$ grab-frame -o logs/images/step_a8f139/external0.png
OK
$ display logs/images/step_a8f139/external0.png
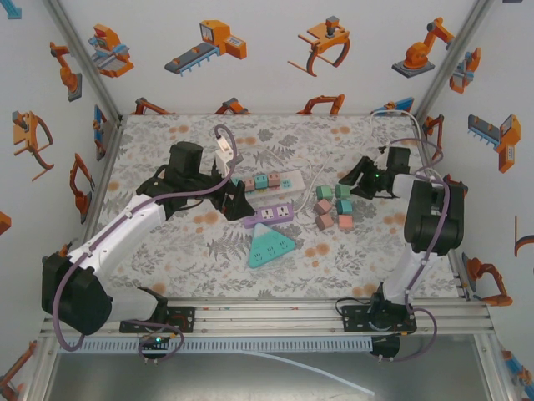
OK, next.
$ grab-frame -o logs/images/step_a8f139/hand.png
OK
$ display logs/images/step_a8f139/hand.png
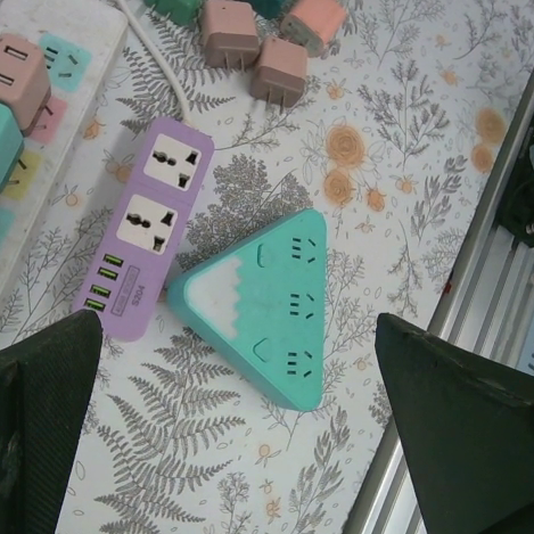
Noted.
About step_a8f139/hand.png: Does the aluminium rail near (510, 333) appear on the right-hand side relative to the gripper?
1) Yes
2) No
1
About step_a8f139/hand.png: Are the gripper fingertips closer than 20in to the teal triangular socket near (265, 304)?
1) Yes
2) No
1
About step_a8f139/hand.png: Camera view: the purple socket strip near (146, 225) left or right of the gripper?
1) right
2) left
2
